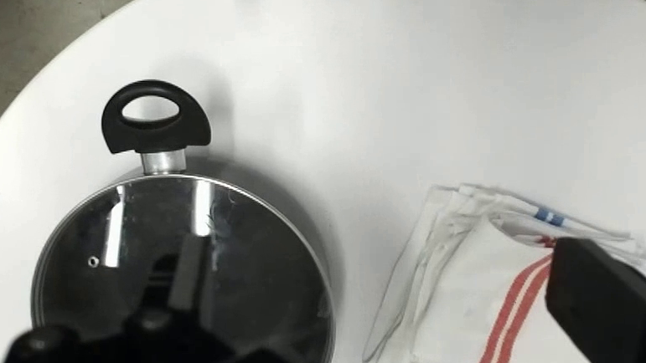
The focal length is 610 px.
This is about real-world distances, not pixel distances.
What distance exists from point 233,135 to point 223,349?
0.46 metres

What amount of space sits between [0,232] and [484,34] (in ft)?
1.63

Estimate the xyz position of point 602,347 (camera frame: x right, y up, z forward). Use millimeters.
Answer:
(62, -37, 144)

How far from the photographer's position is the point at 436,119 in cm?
54.4

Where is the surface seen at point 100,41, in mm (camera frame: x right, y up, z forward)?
(-202, 127, 542)

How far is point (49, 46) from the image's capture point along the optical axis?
1296 mm

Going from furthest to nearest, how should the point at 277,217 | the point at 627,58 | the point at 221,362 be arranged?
the point at 627,58, the point at 277,217, the point at 221,362

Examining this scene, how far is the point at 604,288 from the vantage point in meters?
0.14

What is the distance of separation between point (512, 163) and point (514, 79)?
7.3cm

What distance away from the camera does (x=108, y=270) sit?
20.34 inches

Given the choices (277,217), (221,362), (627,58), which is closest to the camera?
(221,362)

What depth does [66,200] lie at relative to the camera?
0.58 m

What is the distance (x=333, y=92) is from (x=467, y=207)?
0.509ft

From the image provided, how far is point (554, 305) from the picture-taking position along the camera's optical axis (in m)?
0.16

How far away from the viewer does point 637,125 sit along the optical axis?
53.9 cm

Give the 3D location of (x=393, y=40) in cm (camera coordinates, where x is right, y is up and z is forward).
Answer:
(5.8, 11.9, 52.8)

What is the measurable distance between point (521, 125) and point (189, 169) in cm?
28.9

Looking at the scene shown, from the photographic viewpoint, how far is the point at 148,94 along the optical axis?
44.1 cm

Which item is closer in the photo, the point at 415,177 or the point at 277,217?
the point at 277,217

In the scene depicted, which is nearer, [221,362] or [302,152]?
[221,362]

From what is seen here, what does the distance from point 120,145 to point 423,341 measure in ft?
1.02

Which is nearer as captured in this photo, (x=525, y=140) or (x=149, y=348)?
(x=149, y=348)

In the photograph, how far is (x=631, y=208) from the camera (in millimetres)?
560
